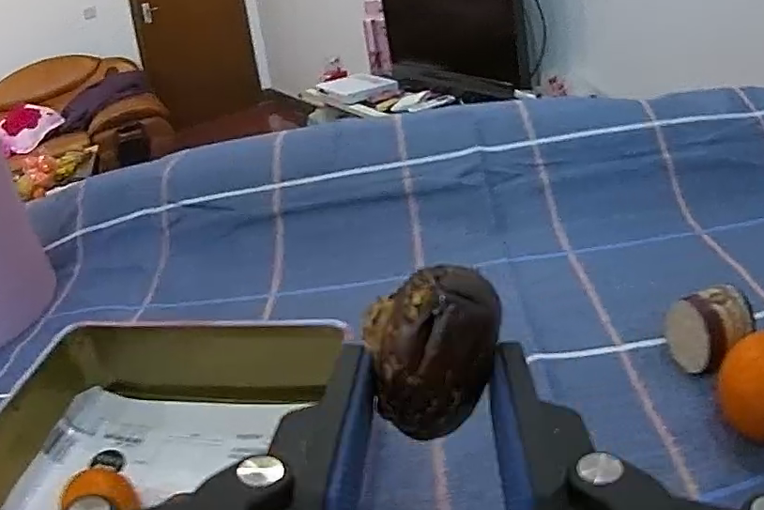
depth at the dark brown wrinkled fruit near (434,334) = 11 cm
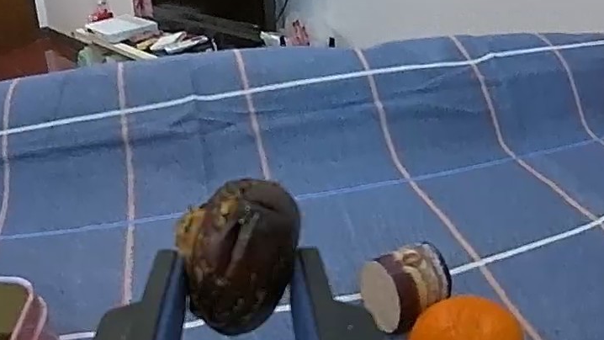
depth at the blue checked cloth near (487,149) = 34 cm
